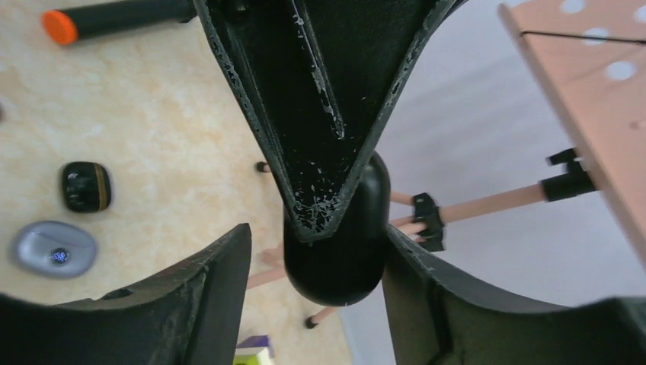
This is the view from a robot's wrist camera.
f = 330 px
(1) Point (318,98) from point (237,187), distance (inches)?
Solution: Around 18.5 inches, point to point.
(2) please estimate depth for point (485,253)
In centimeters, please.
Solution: About 58.3 centimeters from the camera.
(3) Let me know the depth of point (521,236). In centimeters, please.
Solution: Depth: 55.5 centimeters.
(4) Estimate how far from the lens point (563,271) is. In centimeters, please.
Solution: Somewhere near 53.1 centimeters.
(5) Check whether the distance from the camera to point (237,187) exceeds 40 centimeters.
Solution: yes
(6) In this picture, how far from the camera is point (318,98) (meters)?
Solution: 0.091 meters or so.
